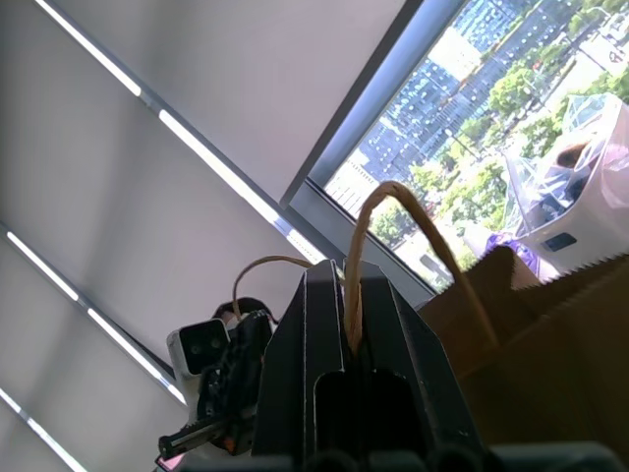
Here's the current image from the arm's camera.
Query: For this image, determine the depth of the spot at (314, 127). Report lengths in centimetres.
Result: Roughly 108.6 centimeters.
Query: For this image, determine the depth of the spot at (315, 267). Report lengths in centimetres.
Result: Roughly 9.0 centimeters.
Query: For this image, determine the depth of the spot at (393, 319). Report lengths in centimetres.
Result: Roughly 7.2 centimeters.
